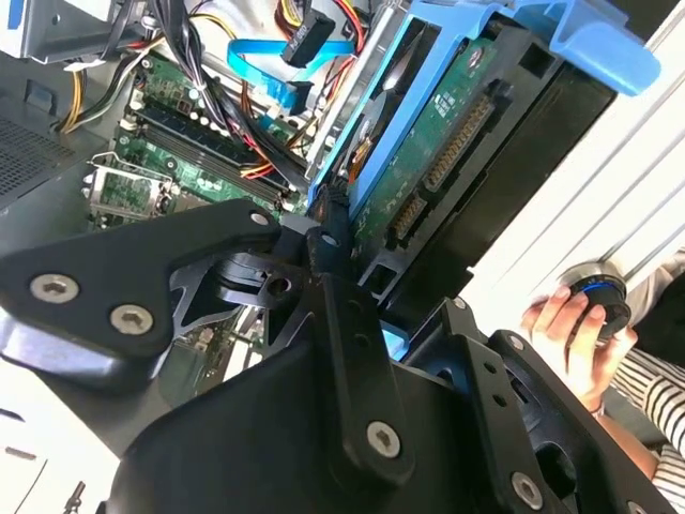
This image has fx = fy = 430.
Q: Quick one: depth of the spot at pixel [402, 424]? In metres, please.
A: Depth: 0.068 metres.
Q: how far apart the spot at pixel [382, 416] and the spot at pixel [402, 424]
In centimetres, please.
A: I get 0.4 centimetres.
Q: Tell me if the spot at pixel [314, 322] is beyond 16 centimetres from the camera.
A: No
